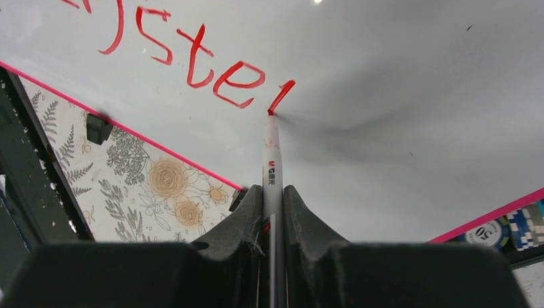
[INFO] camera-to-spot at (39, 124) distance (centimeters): 30.4
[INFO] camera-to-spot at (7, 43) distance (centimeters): 23.9
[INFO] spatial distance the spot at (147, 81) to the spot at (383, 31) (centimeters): 16.0
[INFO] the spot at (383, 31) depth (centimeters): 12.2
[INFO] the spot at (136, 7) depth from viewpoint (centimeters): 16.5
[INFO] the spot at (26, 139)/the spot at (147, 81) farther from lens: spot at (26, 139)
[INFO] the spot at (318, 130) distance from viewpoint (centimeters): 17.7
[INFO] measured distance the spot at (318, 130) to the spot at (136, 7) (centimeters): 12.6
